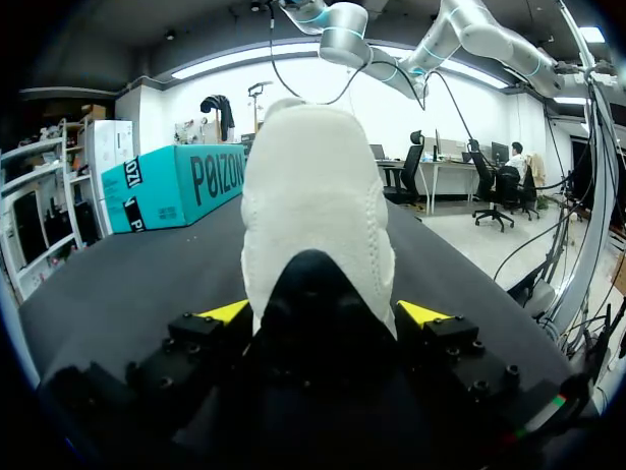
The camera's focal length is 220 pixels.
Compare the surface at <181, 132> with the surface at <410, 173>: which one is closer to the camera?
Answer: The surface at <410, 173>.
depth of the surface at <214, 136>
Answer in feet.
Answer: 8.6 ft.
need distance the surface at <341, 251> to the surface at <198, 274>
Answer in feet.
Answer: 0.6 ft.
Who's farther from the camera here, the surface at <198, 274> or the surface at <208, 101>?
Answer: The surface at <208, 101>.
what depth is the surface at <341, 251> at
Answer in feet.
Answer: 0.2 ft.
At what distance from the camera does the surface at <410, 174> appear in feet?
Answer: 6.5 ft.
